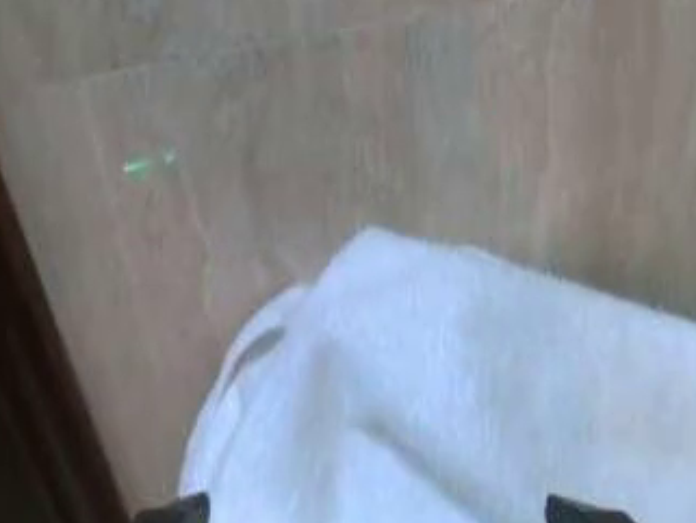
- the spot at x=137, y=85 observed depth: 41.9 cm.
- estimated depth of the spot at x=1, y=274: 46.2 cm.
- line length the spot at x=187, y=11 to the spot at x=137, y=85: 4.8 cm.
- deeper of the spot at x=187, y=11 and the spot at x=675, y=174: The spot at x=675, y=174.
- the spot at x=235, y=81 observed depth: 42.0 cm.
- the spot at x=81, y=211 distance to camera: 45.9 cm.
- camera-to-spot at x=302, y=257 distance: 47.9 cm.
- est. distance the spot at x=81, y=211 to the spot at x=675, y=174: 39.0 cm.
